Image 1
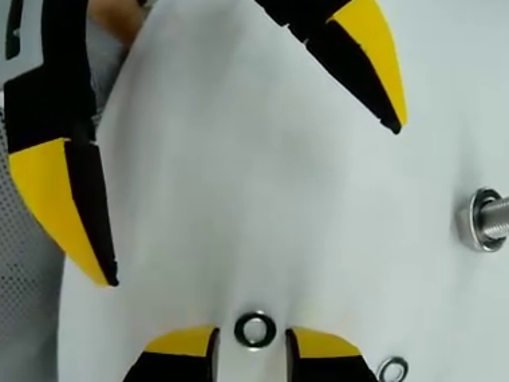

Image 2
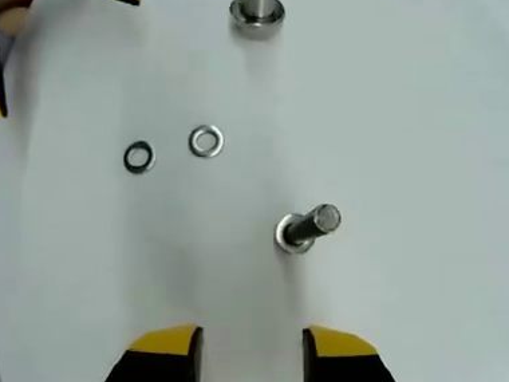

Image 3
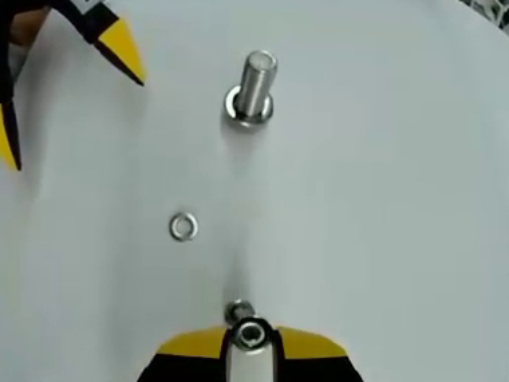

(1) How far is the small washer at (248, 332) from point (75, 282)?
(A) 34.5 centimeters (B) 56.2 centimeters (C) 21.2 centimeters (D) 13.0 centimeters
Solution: D
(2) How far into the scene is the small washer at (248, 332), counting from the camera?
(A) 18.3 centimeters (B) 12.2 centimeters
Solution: B
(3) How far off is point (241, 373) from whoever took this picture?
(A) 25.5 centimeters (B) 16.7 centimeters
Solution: B
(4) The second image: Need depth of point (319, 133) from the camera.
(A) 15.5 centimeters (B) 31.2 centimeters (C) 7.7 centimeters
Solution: A
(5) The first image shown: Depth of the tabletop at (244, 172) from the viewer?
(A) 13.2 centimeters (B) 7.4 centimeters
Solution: A
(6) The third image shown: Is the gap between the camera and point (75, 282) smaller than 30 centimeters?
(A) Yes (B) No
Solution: A
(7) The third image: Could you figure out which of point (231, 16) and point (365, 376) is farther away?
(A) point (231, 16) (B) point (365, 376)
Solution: A
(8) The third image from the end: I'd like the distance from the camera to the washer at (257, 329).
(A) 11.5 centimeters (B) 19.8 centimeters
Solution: A
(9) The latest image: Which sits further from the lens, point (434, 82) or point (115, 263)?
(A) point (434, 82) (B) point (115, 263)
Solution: A
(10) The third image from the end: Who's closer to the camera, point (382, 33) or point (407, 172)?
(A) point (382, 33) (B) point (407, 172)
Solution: A
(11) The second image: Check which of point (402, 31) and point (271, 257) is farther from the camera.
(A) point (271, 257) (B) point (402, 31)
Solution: B
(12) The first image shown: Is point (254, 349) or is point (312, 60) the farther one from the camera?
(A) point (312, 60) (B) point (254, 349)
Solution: A
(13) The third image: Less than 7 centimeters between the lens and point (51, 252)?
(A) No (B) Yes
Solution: A
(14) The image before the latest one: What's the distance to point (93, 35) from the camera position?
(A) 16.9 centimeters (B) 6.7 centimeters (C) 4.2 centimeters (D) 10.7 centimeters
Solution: A
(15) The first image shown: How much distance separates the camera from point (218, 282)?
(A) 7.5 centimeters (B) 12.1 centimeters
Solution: B
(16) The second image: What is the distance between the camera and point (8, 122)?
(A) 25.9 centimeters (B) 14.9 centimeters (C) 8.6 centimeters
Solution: B
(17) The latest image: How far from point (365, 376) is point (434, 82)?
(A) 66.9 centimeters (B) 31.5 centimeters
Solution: B
